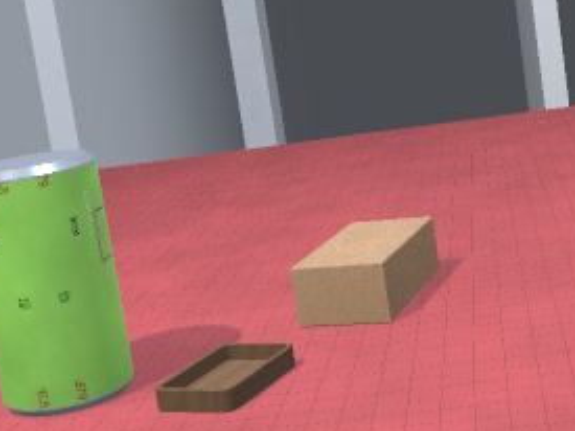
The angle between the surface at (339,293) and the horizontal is 90°.
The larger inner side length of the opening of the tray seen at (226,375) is 2.4 inches.
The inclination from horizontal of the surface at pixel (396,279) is 90°.
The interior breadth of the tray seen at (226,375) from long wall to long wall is 1.5 inches.
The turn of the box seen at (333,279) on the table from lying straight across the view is 69°.
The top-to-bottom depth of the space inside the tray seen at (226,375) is 0.3 inches.
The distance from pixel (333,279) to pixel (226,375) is 3.6 inches.
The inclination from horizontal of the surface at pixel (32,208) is 90°.
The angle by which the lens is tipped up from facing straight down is 79°.
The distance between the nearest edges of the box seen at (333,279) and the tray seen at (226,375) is 2.3 inches.
